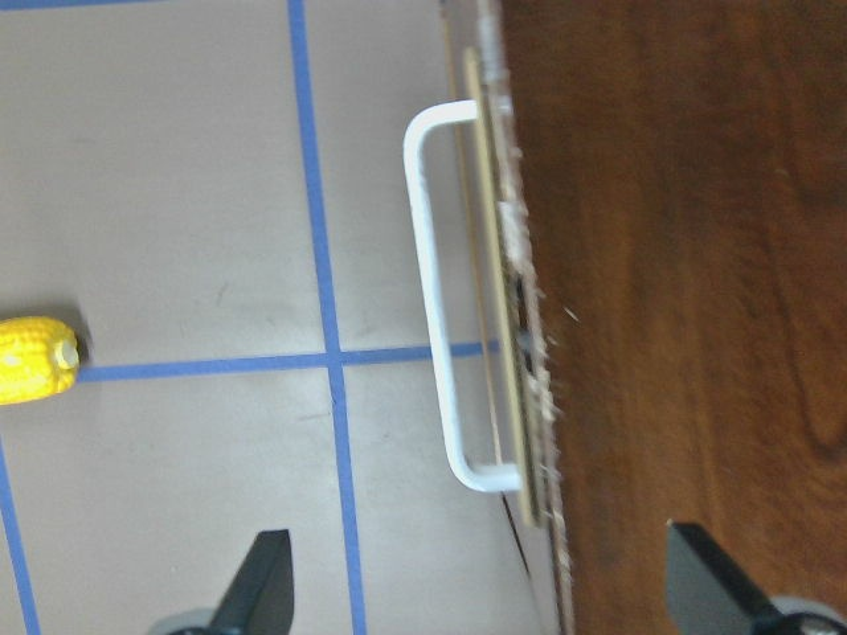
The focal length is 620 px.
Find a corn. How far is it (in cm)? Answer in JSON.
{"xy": [40, 357], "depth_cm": 39.6}
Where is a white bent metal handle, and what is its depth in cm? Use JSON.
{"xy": [500, 476], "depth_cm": 32.6}
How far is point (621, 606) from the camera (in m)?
0.23
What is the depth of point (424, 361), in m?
0.44
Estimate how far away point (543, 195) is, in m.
0.20
